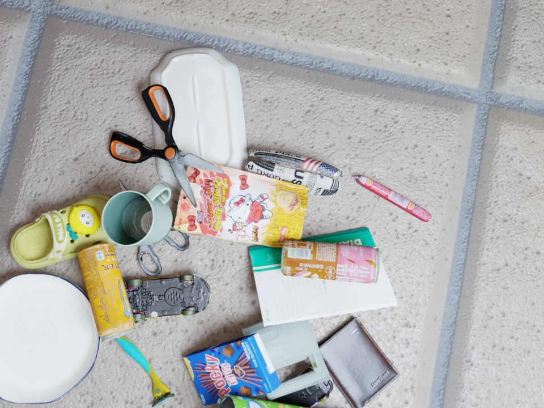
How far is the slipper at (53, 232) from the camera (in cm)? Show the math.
Edges: (10, 252), (101, 219)
True size parallel to the image plane ≈ 15.7 cm
Apparent size = √((101 - 10)² + (252 - 219)²) = 97 px
Focal length ≈ 520 px
Distance = focal length · true size / apparent size = 520 · 15.7 / 97 = 84.2 cm
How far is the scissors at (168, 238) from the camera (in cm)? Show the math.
Edges: (117, 183), (189, 243)
True size parallel to the image plane ≈ 15.8 cm
Apparent size = √((189 - 117)² + (243 - 183)²) = 94 px
Distance = focal length · true size / apparent size = 520 · 15.8 / 94 = 87.4 cm
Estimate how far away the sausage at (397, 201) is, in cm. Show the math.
Edges: (355, 175), (431, 219)
True size parallel to the image plane ≈ 14.9 cm
Apparent size = √((431 - 355)² + (219 - 175)²) = 88 px
Distance = focal length · true size / apparent size = 520 · 14.9 / 88 = 88.0 cm
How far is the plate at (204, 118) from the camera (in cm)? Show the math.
Edges: (168, 53), (179, 189)
True size parallel to the image plane ≈ 23.4 cm
Apparent size = √((179 - 168)² + (189 - 53)²) = 136 px
Distance = focal length · true size / apparent size = 520 · 23.4 / 136 = 89.5 cm
